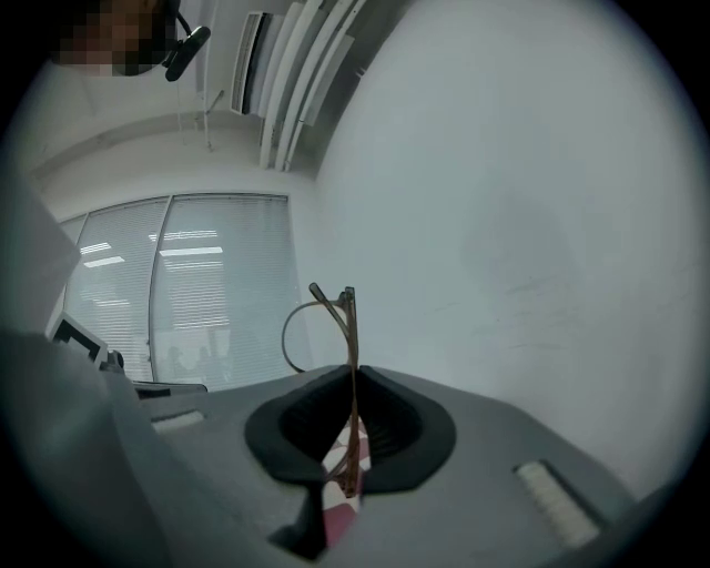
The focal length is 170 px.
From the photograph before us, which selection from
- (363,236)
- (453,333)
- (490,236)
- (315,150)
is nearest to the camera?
(490,236)

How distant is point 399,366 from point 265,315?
2.938 feet

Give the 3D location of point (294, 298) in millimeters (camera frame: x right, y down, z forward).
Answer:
(-455, 106, 1168)

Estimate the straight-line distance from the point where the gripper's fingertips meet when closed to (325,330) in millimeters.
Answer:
1127

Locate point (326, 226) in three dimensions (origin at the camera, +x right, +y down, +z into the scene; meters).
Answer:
(-0.249, -0.468, 1.306)

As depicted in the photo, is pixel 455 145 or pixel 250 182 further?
pixel 250 182

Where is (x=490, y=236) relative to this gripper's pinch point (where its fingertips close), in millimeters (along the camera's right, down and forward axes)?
(363, -180, 262)

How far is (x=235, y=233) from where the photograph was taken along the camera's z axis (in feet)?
3.60

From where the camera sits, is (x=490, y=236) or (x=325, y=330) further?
(x=325, y=330)

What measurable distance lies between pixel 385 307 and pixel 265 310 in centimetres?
81.1

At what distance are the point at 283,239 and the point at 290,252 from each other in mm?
133

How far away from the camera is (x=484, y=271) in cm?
39.3

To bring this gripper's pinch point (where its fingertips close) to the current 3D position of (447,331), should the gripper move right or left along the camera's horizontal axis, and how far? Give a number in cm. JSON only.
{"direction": "right", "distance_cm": 30.2}

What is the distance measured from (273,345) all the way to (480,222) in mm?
1231

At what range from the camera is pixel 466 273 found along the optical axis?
439 millimetres

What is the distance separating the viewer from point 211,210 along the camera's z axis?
103.9 centimetres

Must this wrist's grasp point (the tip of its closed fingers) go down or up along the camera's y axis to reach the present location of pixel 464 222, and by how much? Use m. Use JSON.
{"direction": "up", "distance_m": 0.236}

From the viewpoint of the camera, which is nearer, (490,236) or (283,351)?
(490,236)

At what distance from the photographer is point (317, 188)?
148.9 cm

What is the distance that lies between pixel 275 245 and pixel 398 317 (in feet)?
3.51

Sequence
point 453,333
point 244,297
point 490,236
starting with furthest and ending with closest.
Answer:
point 244,297 → point 453,333 → point 490,236

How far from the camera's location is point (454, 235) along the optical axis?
0.46 meters

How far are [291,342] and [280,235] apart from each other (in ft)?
2.74

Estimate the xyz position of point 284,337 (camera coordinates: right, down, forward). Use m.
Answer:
(-0.492, 0.362, 1.052)

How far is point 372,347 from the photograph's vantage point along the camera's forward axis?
2.846ft

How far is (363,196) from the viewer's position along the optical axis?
2.794ft

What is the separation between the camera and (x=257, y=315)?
3.335 ft
